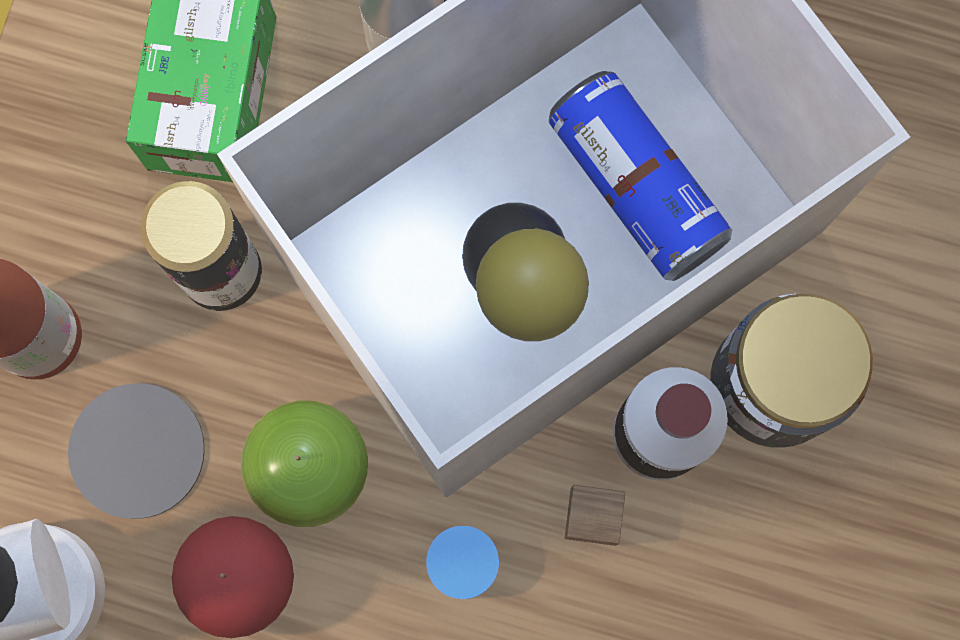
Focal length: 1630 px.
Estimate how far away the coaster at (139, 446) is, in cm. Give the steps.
Actual span ≈ 8.6 cm
Edge pixels: (87, 499), (184, 402)
Apparent span = sqrt((184 - 87)^2 + (499 - 402)^2) = 137 px
Distance from the camera = focal length * actual span / apparent span = 1630 * 8.6 / 137 = 102.3 cm
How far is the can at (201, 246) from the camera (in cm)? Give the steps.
Actual span ≈ 5.0 cm
Edge pixels: (170, 275), (235, 216)
Apparent span = sqrt((235 - 170)^2 + (275 - 216)^2) = 88 px
Distance from the camera = focal length * actual span / apparent span = 1630 * 5.0 / 88 = 92.6 cm
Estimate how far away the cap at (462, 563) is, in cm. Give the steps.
Actual span ≈ 4.4 cm
Edge pixels: (462, 526), (462, 598)
Apparent span = 598 - 526 = 72 px
Distance from the camera = focal length * actual span / apparent span = 1630 * 4.4 / 72 = 99.6 cm
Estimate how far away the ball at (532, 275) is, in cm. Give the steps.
Actual span ≈ 6.5 cm
Edge pixels: (532, 229), (532, 341)
Apparent span = 341 - 229 = 112 px
Distance from the camera = focal length * actual span / apparent span = 1630 * 6.5 / 112 = 94.6 cm
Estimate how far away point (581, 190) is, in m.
1.067
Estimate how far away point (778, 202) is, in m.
1.066
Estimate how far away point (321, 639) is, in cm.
102.0
